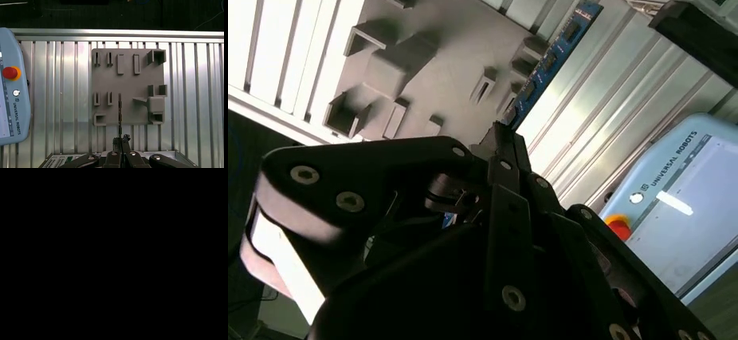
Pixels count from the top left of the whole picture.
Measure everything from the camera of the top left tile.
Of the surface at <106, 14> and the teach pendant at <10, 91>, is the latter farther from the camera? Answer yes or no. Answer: no
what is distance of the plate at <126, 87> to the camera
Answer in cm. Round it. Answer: Somewhere near 39 cm.
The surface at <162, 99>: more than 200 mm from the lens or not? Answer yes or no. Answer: yes
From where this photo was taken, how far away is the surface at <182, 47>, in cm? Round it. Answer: Its depth is about 42 cm.
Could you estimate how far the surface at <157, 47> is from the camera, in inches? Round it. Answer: It's 16 in away.
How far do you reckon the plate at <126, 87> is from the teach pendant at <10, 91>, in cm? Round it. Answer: Roughly 30 cm in a straight line.
